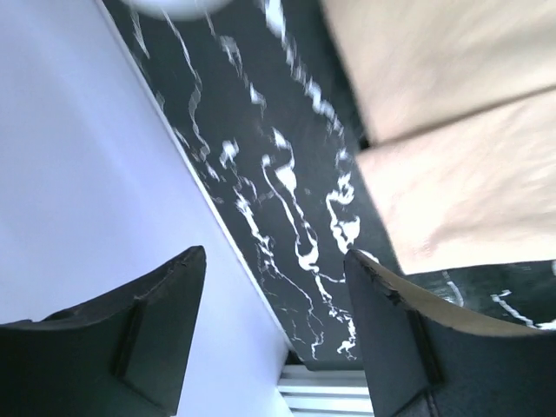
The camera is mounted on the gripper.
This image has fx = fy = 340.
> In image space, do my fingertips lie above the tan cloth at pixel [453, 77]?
No.
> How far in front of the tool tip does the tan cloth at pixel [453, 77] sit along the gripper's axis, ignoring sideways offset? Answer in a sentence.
The along-axis distance from the fingertips to the tan cloth at pixel [453, 77] works out to 9.6 centimeters.
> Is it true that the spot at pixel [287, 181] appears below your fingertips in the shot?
No.
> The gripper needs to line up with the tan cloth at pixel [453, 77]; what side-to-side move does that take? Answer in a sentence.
The left-right offset of the tan cloth at pixel [453, 77] with respect to the end effector is 9.8 centimeters to the right.
